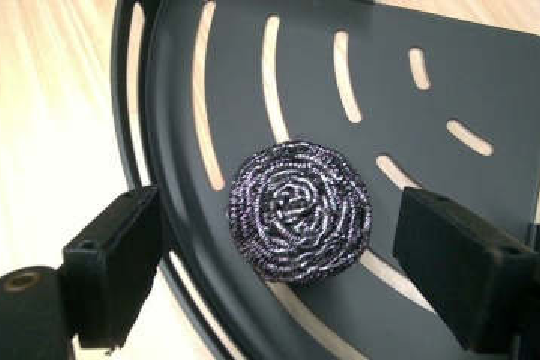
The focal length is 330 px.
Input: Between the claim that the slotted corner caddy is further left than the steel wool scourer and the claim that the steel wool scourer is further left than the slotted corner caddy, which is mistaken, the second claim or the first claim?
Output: The first claim
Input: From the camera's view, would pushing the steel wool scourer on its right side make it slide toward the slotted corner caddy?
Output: No
